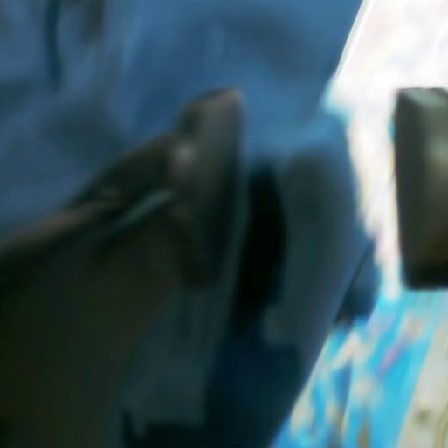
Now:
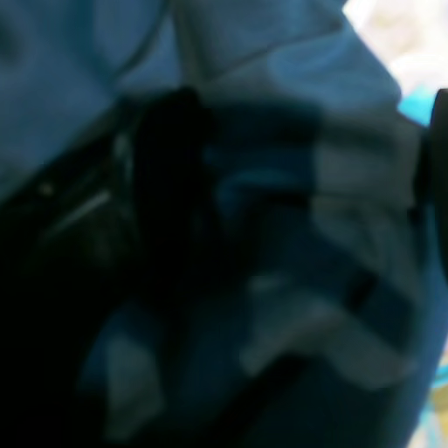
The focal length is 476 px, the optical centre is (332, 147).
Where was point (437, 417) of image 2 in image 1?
out of view
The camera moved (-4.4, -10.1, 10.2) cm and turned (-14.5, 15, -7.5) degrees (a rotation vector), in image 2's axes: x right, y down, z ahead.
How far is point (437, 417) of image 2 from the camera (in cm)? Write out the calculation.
Same point in image 1: out of view, so can't triangulate
Estimated depth ≈ 14.5 cm
